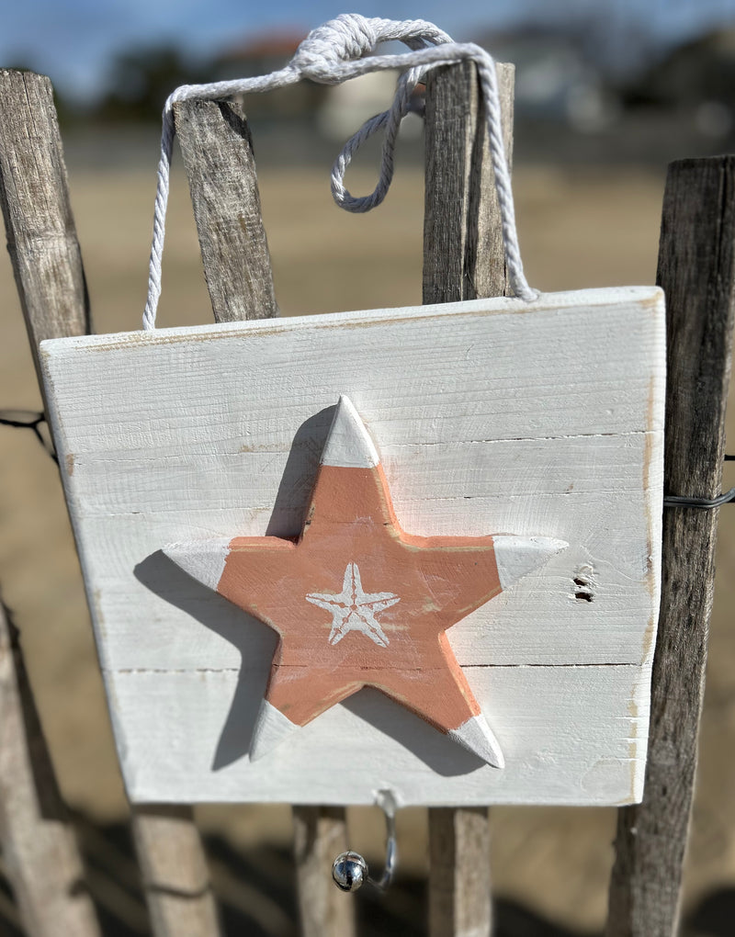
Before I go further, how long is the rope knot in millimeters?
40 mm.

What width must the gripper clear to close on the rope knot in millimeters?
24 mm.

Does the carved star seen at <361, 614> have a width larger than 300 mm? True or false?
False.

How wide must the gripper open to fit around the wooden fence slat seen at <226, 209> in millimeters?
30 mm.

